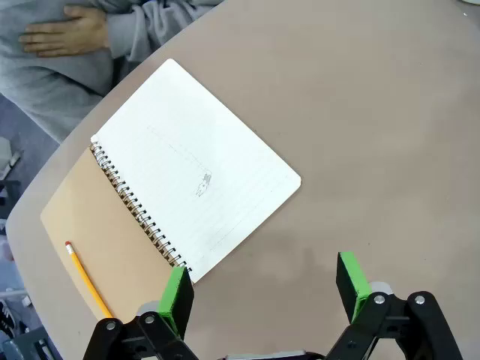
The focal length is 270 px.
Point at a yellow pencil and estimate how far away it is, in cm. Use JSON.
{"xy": [70, 250], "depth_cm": 28.3}
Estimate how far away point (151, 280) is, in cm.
25.9
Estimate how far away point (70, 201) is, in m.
0.297
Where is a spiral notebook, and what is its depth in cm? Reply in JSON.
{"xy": [197, 180], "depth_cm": 26.3}
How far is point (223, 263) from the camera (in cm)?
24.8
